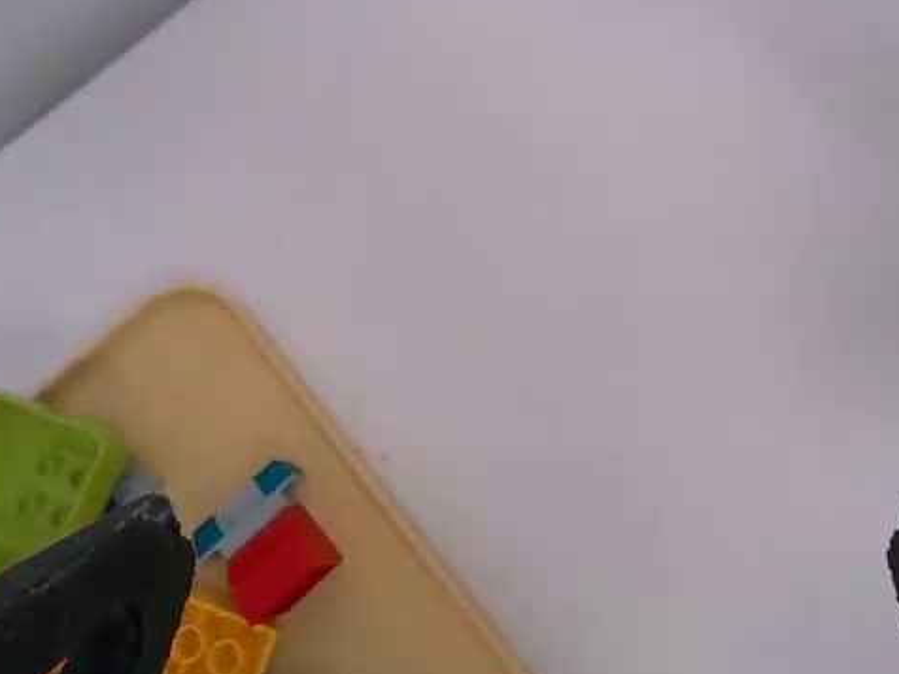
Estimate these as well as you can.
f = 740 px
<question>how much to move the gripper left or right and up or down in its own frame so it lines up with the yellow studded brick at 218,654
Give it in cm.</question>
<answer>The sideways and vertical offset from the gripper's axis to the yellow studded brick at 218,654 is 12.1 centimeters left and 18.1 centimeters down.</answer>
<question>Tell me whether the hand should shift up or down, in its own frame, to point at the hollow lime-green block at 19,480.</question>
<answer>In the gripper frame, the vertical direction toward the hollow lime-green block at 19,480 is down.</answer>
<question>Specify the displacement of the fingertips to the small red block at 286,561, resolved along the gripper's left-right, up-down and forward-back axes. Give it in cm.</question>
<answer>Should be 9.6 centimeters left, 15.3 centimeters down and 13.5 centimeters forward.</answer>
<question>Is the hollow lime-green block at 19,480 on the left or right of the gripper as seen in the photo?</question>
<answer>Left, as far as I can tell.</answer>
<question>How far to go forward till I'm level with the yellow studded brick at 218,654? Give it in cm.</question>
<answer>Looks like 11.6 centimeters.</answer>
